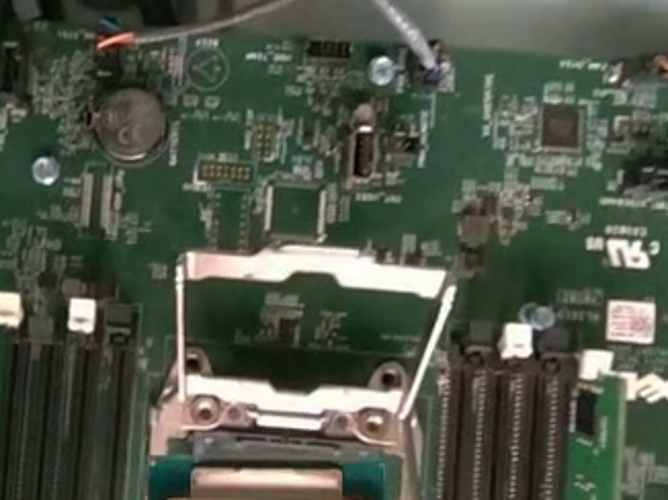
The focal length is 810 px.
In camera coordinates, the spot at pixel (x=167, y=46) has a depth of 232 mm.
The camera is separated from the spot at pixel (x=62, y=363) by 219 mm.
The distance separating the spot at pixel (x=62, y=363) and the spot at pixel (x=570, y=7) is roughly 187 mm.
The spot at pixel (x=570, y=7) has a depth from the camera of 260 mm.
The picture puts the spot at pixel (x=58, y=44) at a depth of 228 mm.
The range from the camera to the spot at pixel (x=150, y=369) is 226 mm.
Measured point to point, the spot at pixel (x=152, y=347) and the spot at pixel (x=150, y=369) are 6 mm apart.
